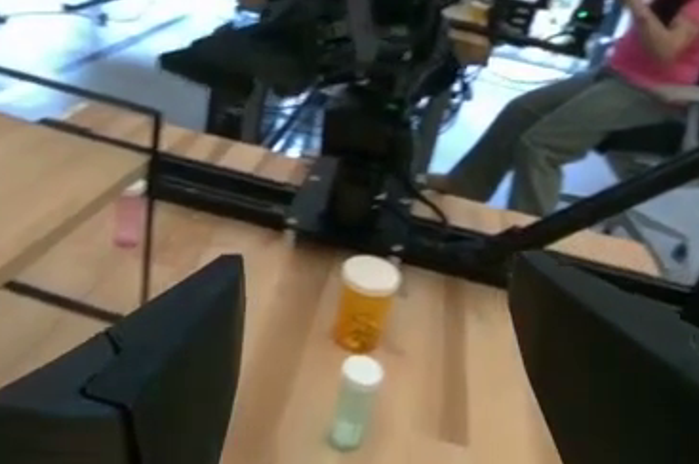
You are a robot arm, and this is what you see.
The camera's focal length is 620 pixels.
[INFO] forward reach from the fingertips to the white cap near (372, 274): 0.333 meters
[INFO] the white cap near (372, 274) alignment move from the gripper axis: right 0.029 meters, down 0.186 meters
